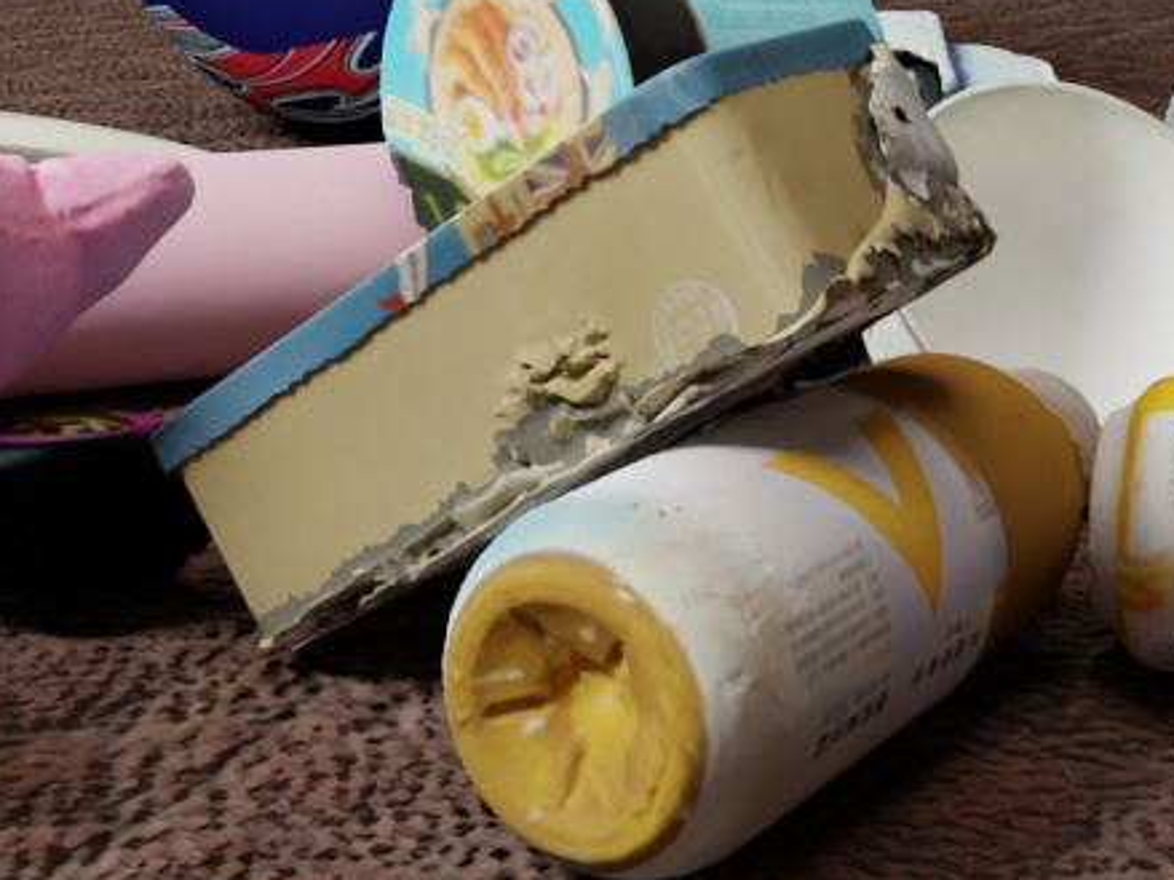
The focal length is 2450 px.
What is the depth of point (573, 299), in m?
0.481
